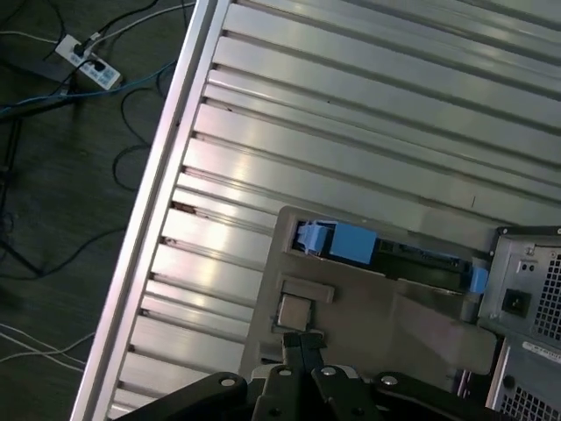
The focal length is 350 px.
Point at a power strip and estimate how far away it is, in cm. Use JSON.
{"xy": [108, 78], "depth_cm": 121.2}
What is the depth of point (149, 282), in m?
0.374
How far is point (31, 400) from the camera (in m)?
1.180
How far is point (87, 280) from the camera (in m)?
1.193
